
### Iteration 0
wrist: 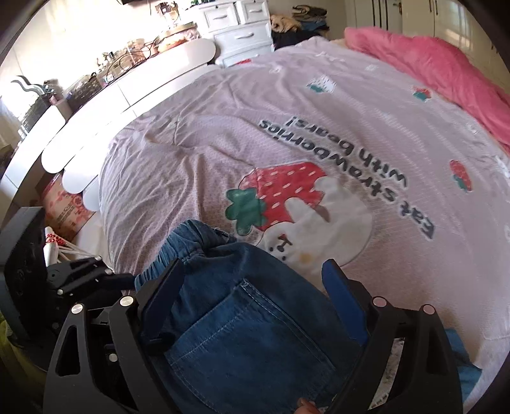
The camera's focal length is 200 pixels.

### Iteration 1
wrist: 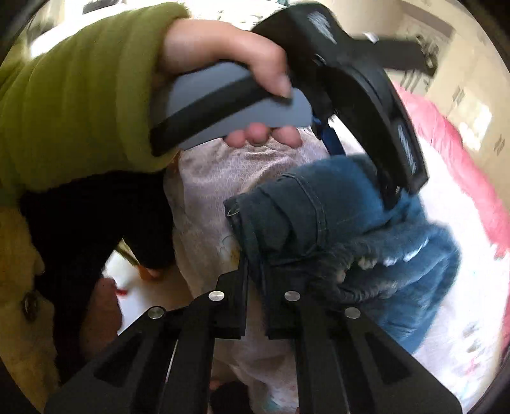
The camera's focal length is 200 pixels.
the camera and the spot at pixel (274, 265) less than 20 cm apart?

yes

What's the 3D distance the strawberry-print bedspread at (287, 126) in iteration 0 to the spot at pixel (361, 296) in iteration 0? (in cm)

24.5 cm

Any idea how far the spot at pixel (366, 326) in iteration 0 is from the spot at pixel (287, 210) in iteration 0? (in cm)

14.4 cm

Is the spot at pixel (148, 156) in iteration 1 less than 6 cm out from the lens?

no

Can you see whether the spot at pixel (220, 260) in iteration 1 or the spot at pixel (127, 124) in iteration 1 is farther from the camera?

the spot at pixel (220, 260) in iteration 1

